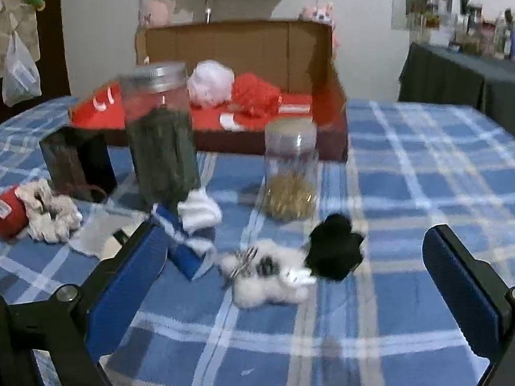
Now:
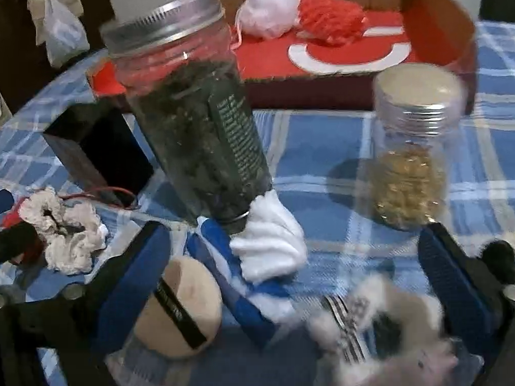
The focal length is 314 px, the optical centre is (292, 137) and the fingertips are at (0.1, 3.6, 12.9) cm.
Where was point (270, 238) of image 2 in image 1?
[201, 203]
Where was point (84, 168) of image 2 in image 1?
[71, 169]
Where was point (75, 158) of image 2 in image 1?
[65, 161]
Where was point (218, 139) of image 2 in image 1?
[175, 152]
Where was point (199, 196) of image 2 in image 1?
[156, 193]
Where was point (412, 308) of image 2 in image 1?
[286, 253]
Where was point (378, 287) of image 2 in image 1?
[265, 243]
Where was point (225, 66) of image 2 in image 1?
[184, 110]
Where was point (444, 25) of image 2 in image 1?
[334, 102]
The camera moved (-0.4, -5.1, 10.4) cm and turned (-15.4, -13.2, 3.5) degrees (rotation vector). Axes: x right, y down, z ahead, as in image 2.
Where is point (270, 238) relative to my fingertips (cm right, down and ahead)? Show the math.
Match in image 1: (201, 203)
Lens distortion: small
Without the rotation = (201, 203) rotated by (15.4, 13.2, -3.5) degrees = (279, 119)
Parallax in y = 119 - 238 = -119 px
Pixels from centre = 119 - 137 = -18 px
Depth = (focal length × move down - pixels from centre × move ahead) / parallax = (314 × (-5.1) - (-18) × 10.4) / (-119) = (-1601.4 - (-187.2)) / (-119) = -1414.2 / (-119) = 11.9 cm
Right of the camera ≈ -0.9 cm
Down from the camera ≈ 4.0 cm
Offset = (right, down, depth) - fingertips = (-0.9, 4.0, 11.9) - (0.1, 3.6, 12.9) = (-1.0, 0.4, -1.0) cm
Between the fingers? yes
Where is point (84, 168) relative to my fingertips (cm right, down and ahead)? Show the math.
Match in image 1: (71, 169)
Lens distortion: too large to triangulate
Estimated depth ≈ 18.6 cm
Right of the camera ≈ -14.8 cm
Down from the camera ≈ 2.2 cm
Offset = (right, down, depth) - fingertips = (-14.8, 2.2, 18.6) - (0.1, 3.6, 12.9) = (-14.9, -1.4, 5.7) cm
Between the fingers? no
